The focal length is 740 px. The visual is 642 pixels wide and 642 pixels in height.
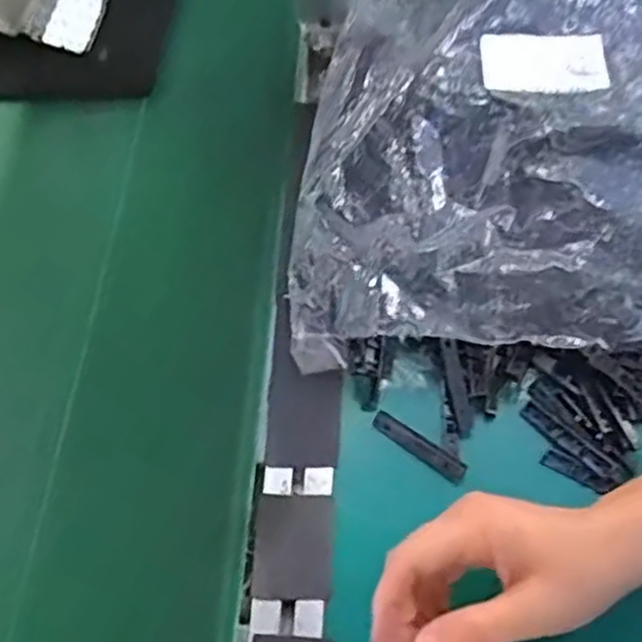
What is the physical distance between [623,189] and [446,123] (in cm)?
11.9

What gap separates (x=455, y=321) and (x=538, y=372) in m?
0.066

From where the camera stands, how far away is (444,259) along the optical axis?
1.475 ft

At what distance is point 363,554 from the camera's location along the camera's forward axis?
1.383 ft

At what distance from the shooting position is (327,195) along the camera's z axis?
49.8 centimetres

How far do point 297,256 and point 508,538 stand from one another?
0.794ft

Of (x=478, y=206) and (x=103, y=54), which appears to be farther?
(x=103, y=54)

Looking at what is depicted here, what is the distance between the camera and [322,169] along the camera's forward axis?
507mm

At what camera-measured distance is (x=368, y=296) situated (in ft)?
1.484

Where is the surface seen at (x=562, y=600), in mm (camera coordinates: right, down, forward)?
(107, 124, 318)

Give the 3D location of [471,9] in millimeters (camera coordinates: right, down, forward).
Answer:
(104, -214, 502)

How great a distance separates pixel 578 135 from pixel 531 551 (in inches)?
10.20

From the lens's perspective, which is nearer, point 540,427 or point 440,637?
point 440,637

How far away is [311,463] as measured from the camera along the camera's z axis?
1.474 feet

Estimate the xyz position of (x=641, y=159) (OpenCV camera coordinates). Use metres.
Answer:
(0.199, -0.100, 0.445)

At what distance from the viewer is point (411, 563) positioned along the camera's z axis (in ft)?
1.079

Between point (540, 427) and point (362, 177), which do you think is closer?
point (540, 427)

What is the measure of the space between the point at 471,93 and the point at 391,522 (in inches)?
10.79

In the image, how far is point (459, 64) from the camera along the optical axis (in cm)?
48.5

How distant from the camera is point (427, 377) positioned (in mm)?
461

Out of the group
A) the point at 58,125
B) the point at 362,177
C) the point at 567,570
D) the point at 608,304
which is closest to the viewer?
the point at 567,570

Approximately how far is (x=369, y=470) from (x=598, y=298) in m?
0.172

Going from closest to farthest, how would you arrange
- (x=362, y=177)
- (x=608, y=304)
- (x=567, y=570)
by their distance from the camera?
(x=567, y=570)
(x=608, y=304)
(x=362, y=177)
